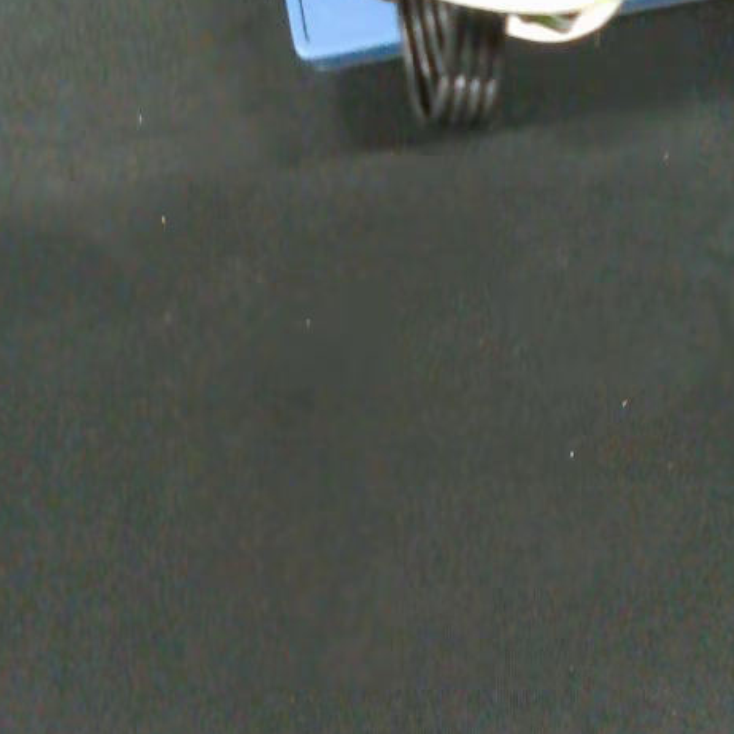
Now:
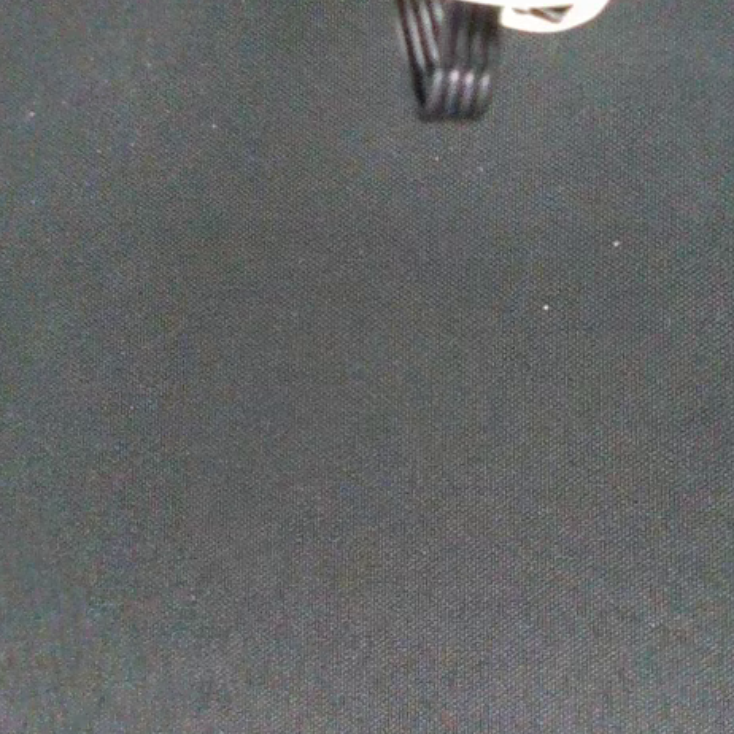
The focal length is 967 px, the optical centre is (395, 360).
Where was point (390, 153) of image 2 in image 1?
[441, 336]
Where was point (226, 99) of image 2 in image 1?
[314, 299]
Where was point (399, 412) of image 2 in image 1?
[455, 540]
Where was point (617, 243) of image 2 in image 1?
[623, 402]
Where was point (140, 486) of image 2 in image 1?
[246, 608]
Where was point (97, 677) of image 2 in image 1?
out of view
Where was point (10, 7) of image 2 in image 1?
[148, 235]
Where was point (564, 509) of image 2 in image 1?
[594, 618]
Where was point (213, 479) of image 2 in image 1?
[306, 599]
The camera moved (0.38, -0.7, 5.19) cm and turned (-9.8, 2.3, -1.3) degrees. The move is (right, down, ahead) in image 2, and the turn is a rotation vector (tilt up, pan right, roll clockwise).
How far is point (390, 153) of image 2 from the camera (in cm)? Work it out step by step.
Match in image 1: (441, 336)
Lens distortion: small
With the camera's turn undone = (441, 336) rotated by (9.8, -2.3, 1.3) degrees = (405, 169)
Parallax in y = 169 - 153 = 16 px
Pixels from centre = 169 - 360 = -191 px
Depth = (focal length * move down - pixels from centre * move ahead) / parallax = (967 * (-0.7) - (-191) * 5.19) / 16 = (-676.9 - (-991.29)) / 16 = 314.39 / 16 = 19.6 cm
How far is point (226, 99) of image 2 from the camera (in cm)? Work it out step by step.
Match in image 1: (314, 299)
Lens distortion: small
With the camera's turn undone = (314, 299) rotated by (9.8, -2.3, 1.3) degrees = (275, 126)
Parallax in x = 275 - 226 = 49 px
Pixels from centre = 275 - 395 = -120 px
Depth = (focal length * move right - pixels from centre * move ahead) / parallax = (967 * 0.38 - (-120) * 5.19) / 49 = (367.46 - (-622.8)) / 49 = 990.26 / 49 = 20.2 cm
